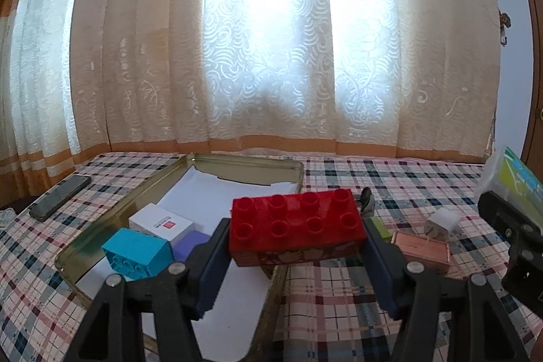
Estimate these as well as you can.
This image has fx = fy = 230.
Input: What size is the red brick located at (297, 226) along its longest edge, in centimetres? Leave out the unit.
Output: 6.0
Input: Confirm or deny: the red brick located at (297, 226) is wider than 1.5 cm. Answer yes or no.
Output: Yes
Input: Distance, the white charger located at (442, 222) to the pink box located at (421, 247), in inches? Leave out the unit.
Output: 2.4
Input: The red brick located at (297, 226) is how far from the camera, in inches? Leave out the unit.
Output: 3.9
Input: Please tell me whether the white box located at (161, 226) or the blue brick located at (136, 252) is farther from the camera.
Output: white box
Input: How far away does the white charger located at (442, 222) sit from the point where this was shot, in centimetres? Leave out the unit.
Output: 24.5
